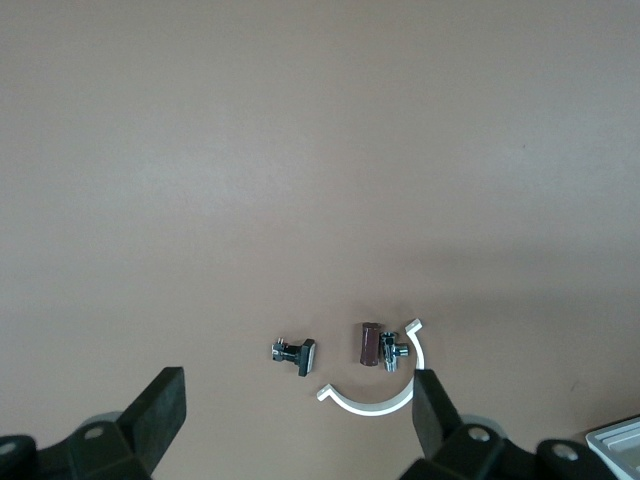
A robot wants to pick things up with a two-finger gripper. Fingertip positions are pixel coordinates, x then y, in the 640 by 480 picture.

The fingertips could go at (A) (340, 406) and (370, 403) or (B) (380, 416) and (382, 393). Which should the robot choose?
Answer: B

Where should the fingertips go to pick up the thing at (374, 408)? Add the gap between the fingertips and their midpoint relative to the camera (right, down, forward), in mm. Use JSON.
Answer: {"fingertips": [[350, 418], [359, 390]], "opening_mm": 48, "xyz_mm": [51, 255, 615]}

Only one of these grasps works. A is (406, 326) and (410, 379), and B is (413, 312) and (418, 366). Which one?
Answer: B

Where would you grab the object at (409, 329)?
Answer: [[402, 340], [424, 338]]

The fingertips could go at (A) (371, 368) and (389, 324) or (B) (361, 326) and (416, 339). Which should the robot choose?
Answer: A

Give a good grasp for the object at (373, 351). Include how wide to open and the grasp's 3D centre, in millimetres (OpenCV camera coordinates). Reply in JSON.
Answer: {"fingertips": [[374, 368], [389, 324]], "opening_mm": 74, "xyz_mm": [92, 160, 603]}

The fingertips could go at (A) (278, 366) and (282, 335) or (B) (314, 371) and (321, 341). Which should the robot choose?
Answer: A

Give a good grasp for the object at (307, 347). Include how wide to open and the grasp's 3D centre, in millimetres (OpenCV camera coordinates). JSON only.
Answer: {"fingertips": [[293, 333], [303, 383]], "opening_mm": 83, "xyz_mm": [-39, 180, 609]}

